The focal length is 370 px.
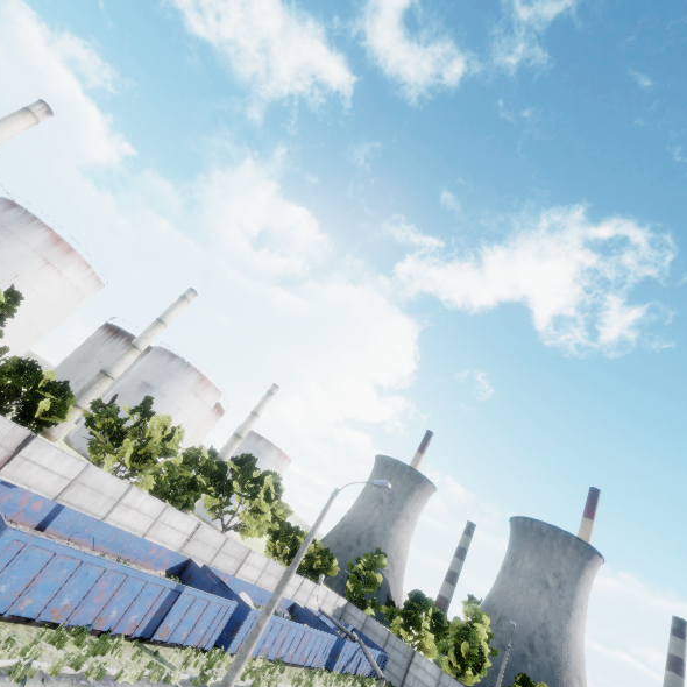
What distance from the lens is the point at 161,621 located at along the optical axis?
15089 millimetres

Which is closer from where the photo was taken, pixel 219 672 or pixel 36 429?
pixel 219 672

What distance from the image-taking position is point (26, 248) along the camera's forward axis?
3828cm

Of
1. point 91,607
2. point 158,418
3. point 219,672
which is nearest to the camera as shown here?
point 91,607

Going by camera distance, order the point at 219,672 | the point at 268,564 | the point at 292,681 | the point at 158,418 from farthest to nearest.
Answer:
1. the point at 268,564
2. the point at 158,418
3. the point at 292,681
4. the point at 219,672

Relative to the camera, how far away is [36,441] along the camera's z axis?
16.4 metres

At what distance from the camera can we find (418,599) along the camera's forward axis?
44.1m

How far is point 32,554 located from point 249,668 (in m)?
12.7

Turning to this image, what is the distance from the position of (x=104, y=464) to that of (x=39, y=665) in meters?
14.4

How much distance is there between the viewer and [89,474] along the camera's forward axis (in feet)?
60.9

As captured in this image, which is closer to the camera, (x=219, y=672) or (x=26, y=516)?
(x=26, y=516)

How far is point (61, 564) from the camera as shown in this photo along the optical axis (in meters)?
11.8

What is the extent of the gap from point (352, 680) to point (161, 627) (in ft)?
70.9

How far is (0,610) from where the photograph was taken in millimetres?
10785

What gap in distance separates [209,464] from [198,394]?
28967mm

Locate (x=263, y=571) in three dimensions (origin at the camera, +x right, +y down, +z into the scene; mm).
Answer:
(-6424, 18381, 29973)

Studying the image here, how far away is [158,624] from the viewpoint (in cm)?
1503

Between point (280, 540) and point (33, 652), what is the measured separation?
1089 inches

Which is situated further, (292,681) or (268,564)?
(268,564)

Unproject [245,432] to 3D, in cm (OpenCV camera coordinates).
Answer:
(-1733, 1578, 6566)

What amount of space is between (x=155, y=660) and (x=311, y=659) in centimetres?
1477

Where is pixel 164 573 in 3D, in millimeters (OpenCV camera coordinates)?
(-8896, 11474, 18551)

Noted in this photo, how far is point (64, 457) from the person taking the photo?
17386mm
